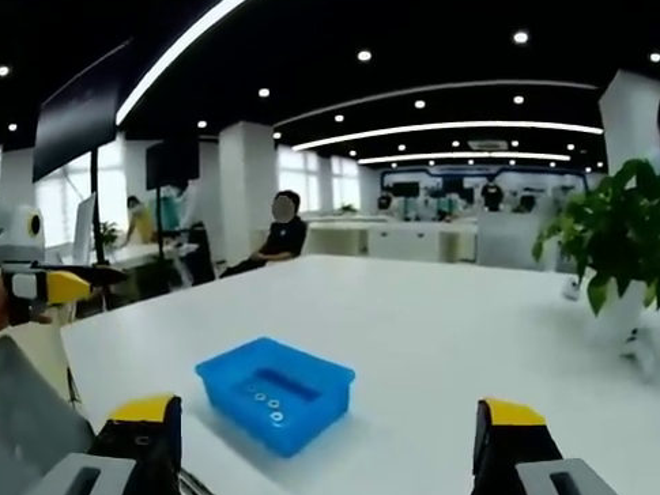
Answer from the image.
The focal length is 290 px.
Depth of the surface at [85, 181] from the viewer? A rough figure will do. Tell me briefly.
About 282 cm from the camera.

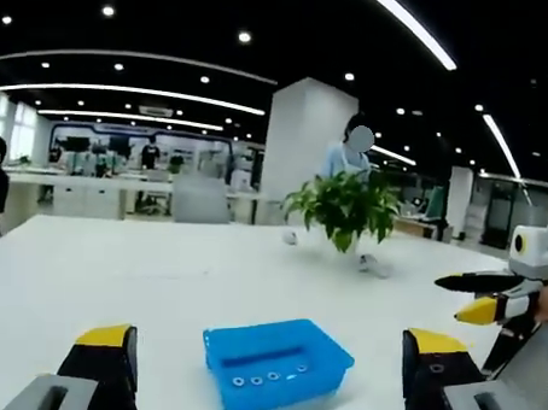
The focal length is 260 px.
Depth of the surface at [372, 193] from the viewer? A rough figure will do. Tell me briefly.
About 75 cm from the camera.

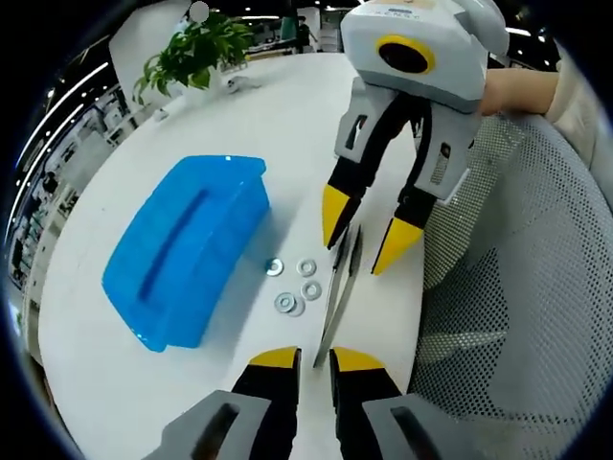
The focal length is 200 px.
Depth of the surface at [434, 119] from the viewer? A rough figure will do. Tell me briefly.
About 9 cm from the camera.

